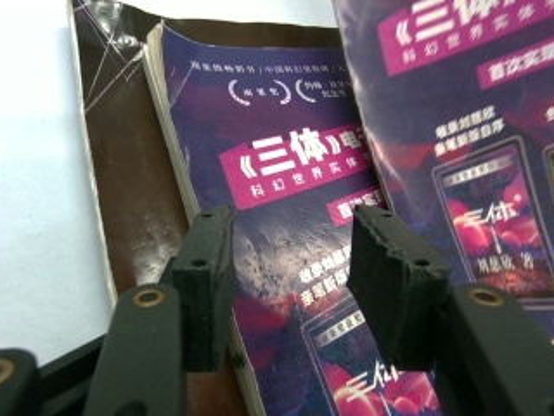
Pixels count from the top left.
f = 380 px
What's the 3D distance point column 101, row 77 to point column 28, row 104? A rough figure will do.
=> 3 cm.
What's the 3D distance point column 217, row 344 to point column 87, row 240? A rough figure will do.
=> 7 cm.
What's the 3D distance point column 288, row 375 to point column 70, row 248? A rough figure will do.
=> 8 cm.
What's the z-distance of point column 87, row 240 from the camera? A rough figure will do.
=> 12 cm.
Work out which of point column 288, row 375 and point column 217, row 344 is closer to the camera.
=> Point column 217, row 344.
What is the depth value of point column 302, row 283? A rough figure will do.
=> 13 cm.
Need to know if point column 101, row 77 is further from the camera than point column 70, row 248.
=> Yes.
